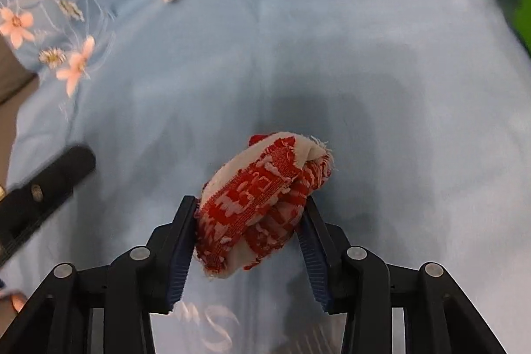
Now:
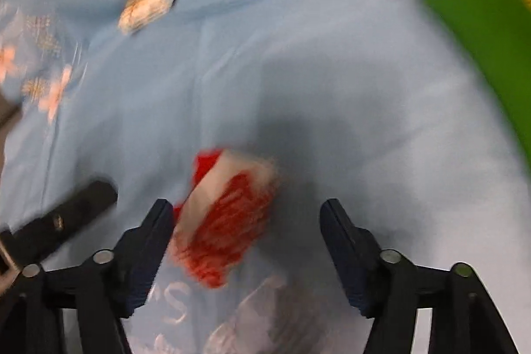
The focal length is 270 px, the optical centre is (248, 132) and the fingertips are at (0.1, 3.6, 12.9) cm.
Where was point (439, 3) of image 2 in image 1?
[525, 28]
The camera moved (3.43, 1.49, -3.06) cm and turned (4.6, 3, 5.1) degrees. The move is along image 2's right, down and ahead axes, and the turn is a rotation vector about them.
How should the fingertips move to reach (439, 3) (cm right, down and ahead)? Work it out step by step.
In image 1: (525, 28)
Lens distortion: too large to triangulate
Depth ≈ 12.9 cm
Right of the camera ≈ 12.5 cm
Down from the camera ≈ -8.4 cm
From the fingertips = (right, down, depth) − fingertips = (12.5, -8.4, 12.9) − (0.1, 3.6, 12.9) = (12.4, -12.0, 0.0) cm
Between the fingers? no
